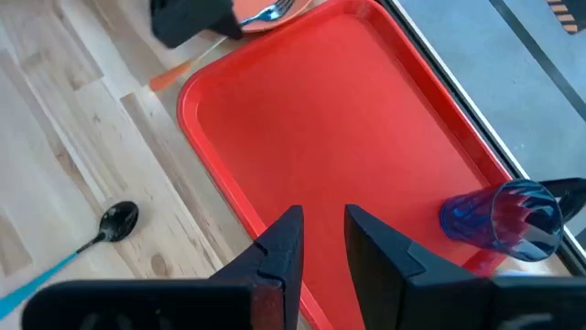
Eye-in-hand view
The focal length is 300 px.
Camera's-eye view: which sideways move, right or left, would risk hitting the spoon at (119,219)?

left

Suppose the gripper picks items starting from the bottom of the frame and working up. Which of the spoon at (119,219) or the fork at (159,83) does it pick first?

the spoon

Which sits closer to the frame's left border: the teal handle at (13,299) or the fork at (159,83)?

the teal handle

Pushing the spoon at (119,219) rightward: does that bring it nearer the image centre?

yes

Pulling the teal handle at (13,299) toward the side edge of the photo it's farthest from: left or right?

right

